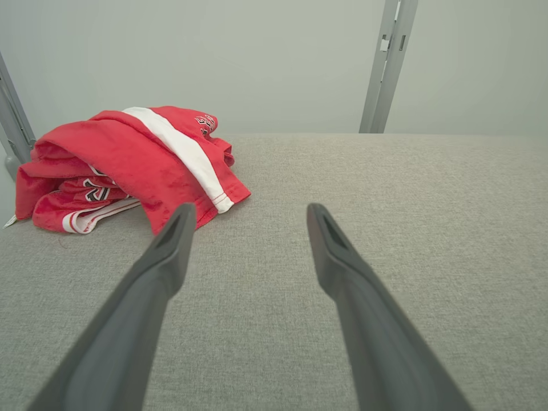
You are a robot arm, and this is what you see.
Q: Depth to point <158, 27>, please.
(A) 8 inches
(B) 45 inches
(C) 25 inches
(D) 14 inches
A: C
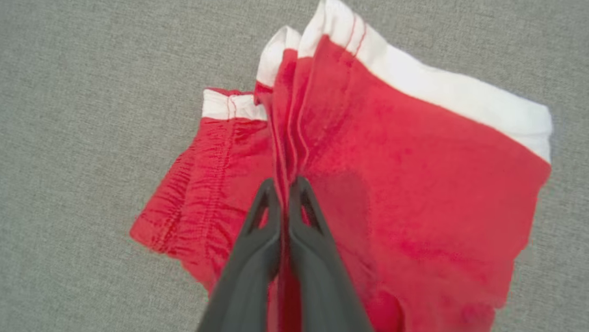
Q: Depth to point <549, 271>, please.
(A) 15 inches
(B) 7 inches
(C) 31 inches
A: B
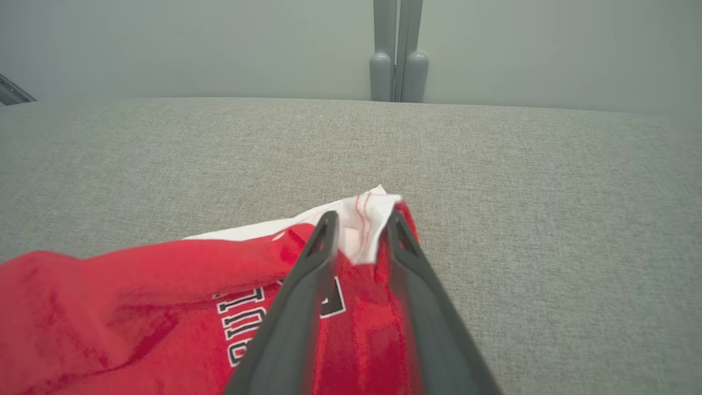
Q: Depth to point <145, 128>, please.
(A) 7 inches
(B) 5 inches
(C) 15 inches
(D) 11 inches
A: D
